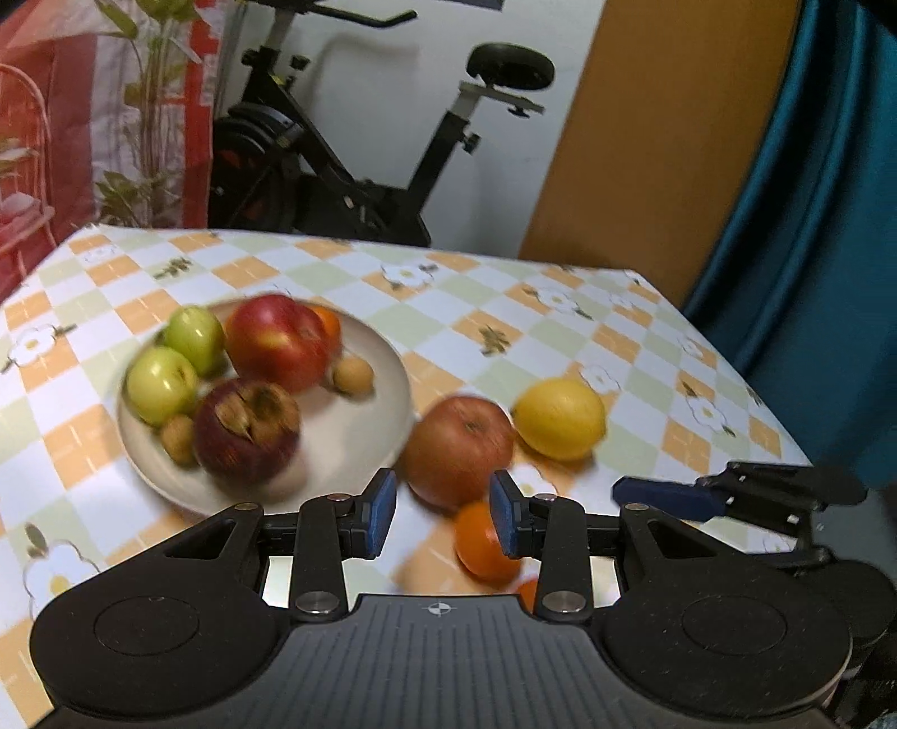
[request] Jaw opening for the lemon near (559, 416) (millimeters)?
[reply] 58 mm
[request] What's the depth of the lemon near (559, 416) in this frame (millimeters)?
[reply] 256 mm
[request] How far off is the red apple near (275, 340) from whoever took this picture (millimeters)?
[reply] 225 mm
